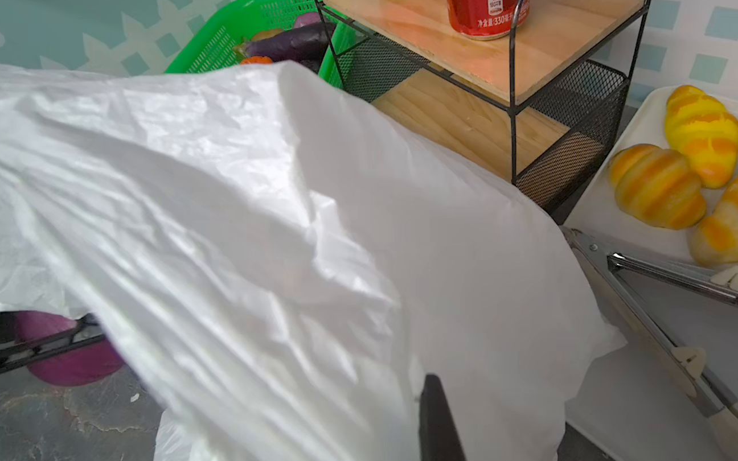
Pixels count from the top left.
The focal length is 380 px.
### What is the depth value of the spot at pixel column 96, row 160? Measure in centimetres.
7.9cm

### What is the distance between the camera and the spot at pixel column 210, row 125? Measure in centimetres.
8.6cm

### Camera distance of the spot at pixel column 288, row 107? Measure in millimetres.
84mm

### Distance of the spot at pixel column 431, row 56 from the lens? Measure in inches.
11.6in

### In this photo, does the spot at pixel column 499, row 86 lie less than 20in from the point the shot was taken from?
Yes

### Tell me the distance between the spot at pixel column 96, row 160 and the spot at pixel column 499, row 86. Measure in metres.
0.234m

